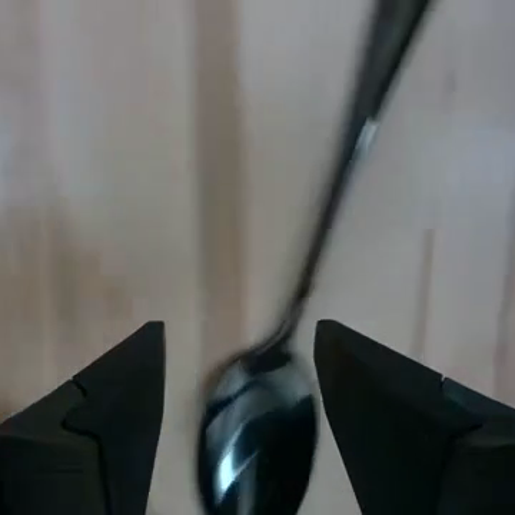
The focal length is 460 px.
(1) please estimate depth for the dark-handled spoon at [309, 286]
[centimeters]
Solution: roughly 15.9 cm
(2) Looking at this frame, should the TCP go left to align with the dark-handled spoon at [309, 286]?
Solution: no
